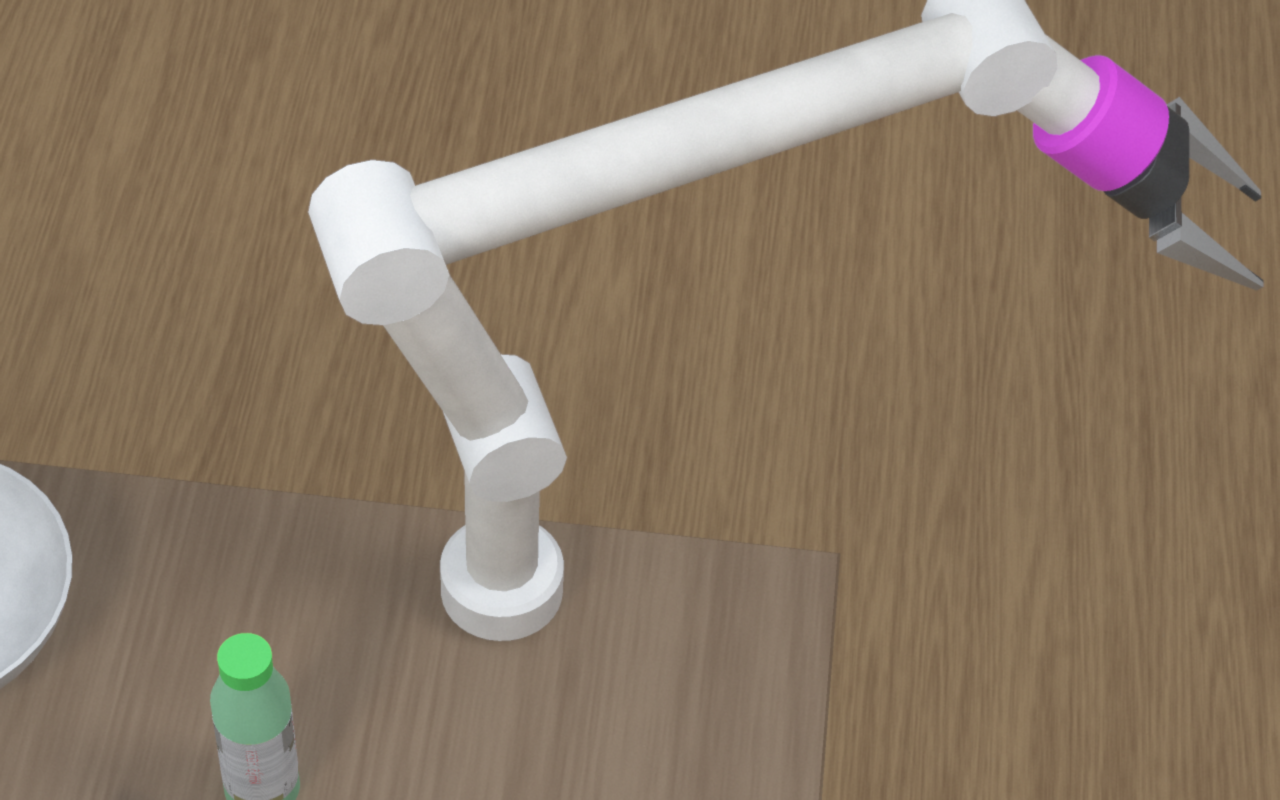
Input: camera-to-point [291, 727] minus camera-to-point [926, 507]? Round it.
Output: -4ft
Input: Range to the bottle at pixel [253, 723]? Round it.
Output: 5ft
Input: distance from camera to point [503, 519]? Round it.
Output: 5ft
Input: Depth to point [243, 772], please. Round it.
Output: 5ft
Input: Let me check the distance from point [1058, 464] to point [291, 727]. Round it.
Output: 5ft
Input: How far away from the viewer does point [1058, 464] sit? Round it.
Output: 9ft
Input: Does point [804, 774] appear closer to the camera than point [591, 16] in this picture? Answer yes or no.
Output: yes
